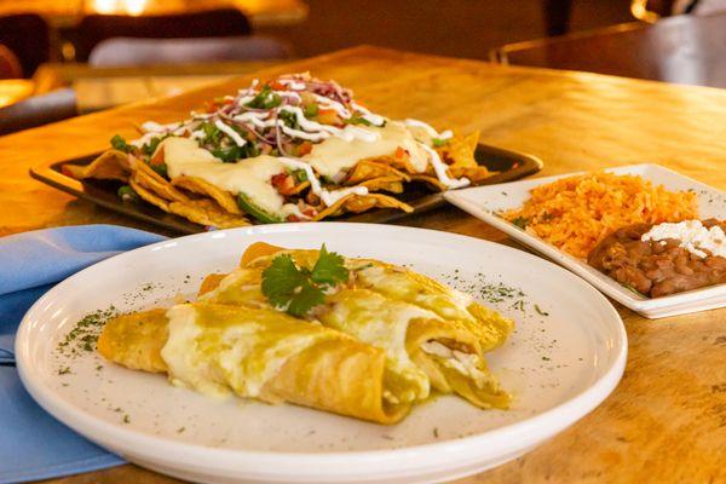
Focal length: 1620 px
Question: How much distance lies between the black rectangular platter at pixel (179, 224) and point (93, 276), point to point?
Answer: 5.5 inches

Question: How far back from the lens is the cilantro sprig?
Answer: 30.1 inches

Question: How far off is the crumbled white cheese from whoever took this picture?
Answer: 35.2 inches

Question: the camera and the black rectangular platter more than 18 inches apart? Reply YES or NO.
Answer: YES

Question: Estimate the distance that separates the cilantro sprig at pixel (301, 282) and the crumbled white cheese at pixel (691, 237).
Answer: 9.7 inches

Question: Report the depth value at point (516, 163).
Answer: 44.6 inches

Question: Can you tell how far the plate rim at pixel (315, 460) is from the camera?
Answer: 26.6 inches

